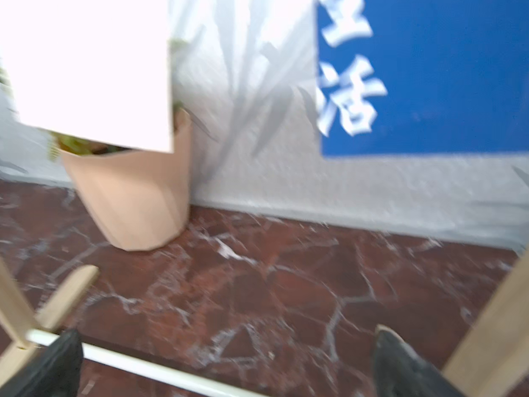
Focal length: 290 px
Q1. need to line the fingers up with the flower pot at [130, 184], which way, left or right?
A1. Aligning the TCP with the flower pot at [130, 184] requires a shift to the left.

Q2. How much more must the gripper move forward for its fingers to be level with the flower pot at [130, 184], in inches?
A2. The approach depth from the fingertips to the flower pot at [130, 184] is about 11.2 in.

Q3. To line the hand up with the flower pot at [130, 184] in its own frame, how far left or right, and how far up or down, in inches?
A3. In the gripper's frame, pointing the fingers straight at the flower pot at [130, 184] calls for a shift of 5.2 in left and 3.7 in down.

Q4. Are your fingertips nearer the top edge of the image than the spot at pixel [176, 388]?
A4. Yes.

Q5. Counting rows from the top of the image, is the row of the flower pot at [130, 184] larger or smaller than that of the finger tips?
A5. The row number is smaller for the flower pot at [130, 184].

